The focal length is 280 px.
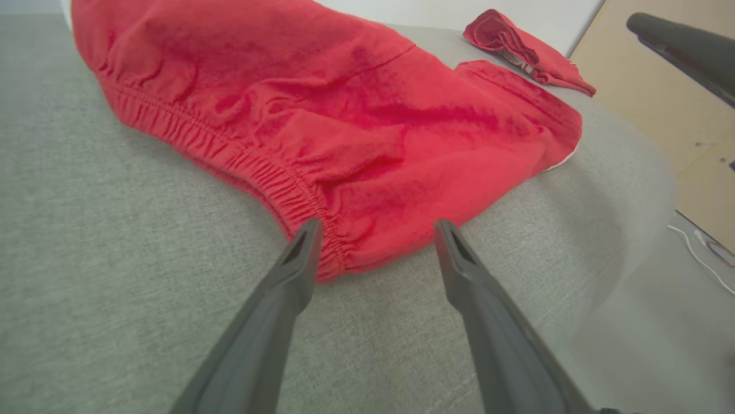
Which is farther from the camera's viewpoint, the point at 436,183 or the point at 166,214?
the point at 436,183

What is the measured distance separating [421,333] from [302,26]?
169 mm

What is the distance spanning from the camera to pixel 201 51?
136mm

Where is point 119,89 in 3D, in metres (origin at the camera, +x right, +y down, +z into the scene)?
(-0.113, -0.047, 0.122)

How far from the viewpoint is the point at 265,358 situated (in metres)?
0.06

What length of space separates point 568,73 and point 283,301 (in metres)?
0.55

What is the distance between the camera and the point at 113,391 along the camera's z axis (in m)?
0.08

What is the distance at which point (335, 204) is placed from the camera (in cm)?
13.6

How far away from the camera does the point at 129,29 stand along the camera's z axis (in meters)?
0.12

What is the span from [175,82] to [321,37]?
0.08 metres

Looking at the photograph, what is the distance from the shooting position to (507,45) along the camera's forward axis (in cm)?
40.2

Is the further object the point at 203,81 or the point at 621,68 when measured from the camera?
the point at 621,68

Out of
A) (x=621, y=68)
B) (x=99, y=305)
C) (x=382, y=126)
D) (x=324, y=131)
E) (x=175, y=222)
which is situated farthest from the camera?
(x=621, y=68)

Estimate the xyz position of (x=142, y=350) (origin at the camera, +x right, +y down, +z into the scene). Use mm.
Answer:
(-78, 53, 91)

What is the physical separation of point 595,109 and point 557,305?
36.3 cm

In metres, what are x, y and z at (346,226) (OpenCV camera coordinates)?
(-0.011, 0.015, 0.132)

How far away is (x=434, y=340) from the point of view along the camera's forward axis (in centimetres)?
12.3

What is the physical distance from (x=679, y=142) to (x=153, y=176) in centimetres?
153.6

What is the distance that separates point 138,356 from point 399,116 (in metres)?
0.18

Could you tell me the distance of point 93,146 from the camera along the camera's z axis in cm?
13.3

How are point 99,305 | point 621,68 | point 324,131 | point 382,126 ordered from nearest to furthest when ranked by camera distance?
point 99,305, point 324,131, point 382,126, point 621,68

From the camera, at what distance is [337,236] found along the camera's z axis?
0.13m
